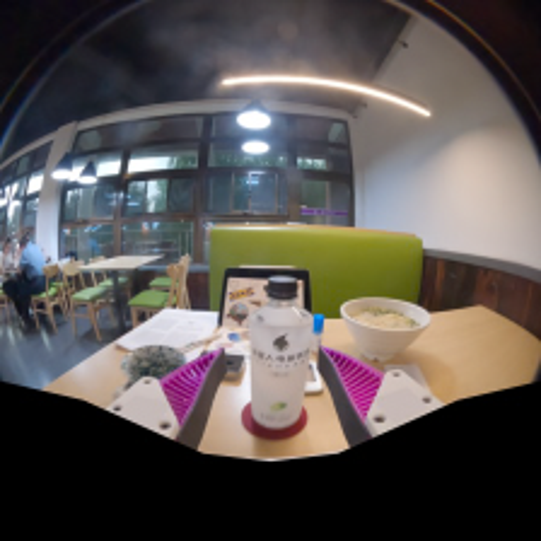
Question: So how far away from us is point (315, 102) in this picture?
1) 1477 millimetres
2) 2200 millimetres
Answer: 2

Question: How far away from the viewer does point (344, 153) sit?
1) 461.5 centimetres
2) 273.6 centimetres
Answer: 2

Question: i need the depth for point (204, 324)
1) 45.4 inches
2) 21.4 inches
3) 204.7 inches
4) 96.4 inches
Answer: 2

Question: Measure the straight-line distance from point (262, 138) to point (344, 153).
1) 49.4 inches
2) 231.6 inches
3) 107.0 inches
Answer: 1

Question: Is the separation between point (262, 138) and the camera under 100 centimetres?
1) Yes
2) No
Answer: 2

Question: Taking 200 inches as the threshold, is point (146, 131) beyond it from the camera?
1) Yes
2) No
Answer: 2

